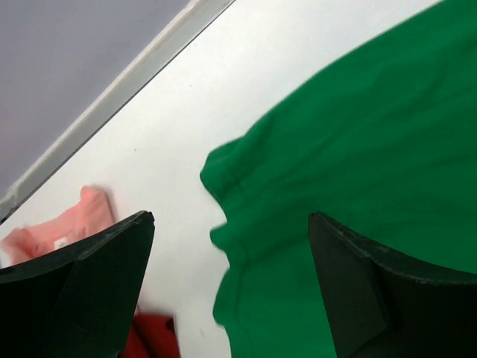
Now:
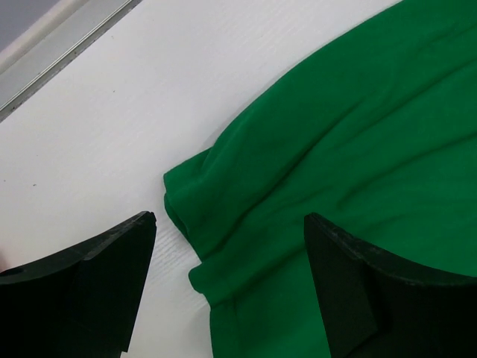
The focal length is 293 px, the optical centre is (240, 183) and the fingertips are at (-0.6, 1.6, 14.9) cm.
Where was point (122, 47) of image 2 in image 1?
[201, 51]
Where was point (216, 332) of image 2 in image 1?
[225, 284]
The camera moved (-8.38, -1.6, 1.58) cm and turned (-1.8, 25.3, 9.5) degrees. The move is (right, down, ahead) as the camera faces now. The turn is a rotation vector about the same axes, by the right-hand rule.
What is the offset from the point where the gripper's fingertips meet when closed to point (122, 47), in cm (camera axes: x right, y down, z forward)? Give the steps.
Same point in image 1: (201, 51)
Lens distortion: small
Without the rotation = (201, 51) rotated by (1.8, -25.3, -9.5) degrees = (20, 34)
Parallax in x = 20 - 122 = -102 px
Pixels from centre = 20 - 240 = -220 px
Depth = (focal length * move right - pixels from centre * move ahead) / parallax = (293 * (-8.38) - (-220) * 1.58) / (-102) = (-2455.34 - (-347.6)) / (-102) = -2107.74 / (-102) = 20.7 cm
Right of the camera = (x - centre x) * depth / focal length = (122 - 240) * 20.7 / 293 = -8.3 cm
Down from the camera = (y - centre y) * depth / focal length = (47 - 183) * 20.7 / 293 = -9.6 cm
From the fingertips = (right, down, depth) - fingertips = (-8.3, -9.6, 20.7) - (-0.6, 1.6, 14.9) = (-7.7, -11.2, 5.8) cm
Between the fingers? no
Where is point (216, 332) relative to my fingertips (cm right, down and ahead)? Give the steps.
Same point in image 1: (225, 284)
Lens distortion: small
Without the rotation = (225, 284) rotated by (1.8, -25.3, -9.5) degrees = (104, 298)
Parallax in x = 104 - 216 = -112 px
Pixels from centre = 104 - 240 = -136 px
Depth = (focal length * move right - pixels from centre * move ahead) / parallax = (293 * (-8.38) - (-136) * 1.58) / (-112) = (-2455.34 - (-214.88)) / (-112) = -2240.46 / (-112) = 20.0 cm
Right of the camera = (x - centre x) * depth / focal length = (216 - 240) * 20.0 / 293 = -1.6 cm
Down from the camera = (y - centre y) * depth / focal length = (332 - 183) * 20.0 / 293 = 10.2 cm
From the fingertips = (right, down, depth) - fingertips = (-1.6, 10.2, 20.0) - (-0.6, 1.6, 14.9) = (-1.0, 8.6, 5.1) cm
Between the fingers? no
